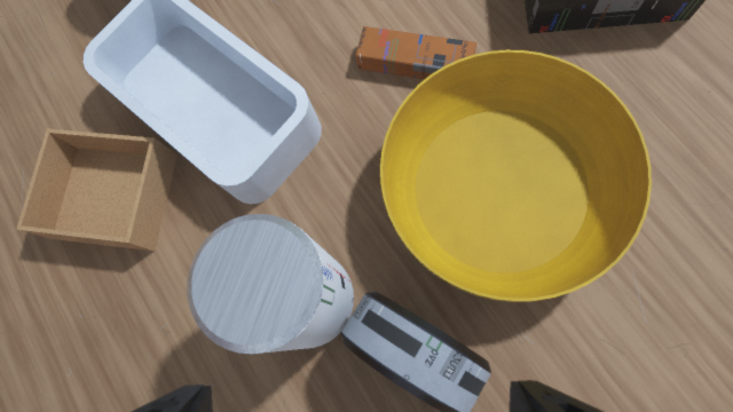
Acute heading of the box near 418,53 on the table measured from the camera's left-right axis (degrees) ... 13
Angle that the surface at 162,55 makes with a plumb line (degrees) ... 90
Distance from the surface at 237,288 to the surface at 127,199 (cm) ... 19.7
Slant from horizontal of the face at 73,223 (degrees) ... 0
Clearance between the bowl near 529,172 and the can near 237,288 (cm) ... 4.1
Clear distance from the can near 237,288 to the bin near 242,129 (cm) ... 4.7
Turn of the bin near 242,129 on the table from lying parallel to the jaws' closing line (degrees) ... 41
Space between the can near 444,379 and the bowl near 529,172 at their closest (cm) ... 2.7
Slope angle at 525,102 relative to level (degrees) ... 45
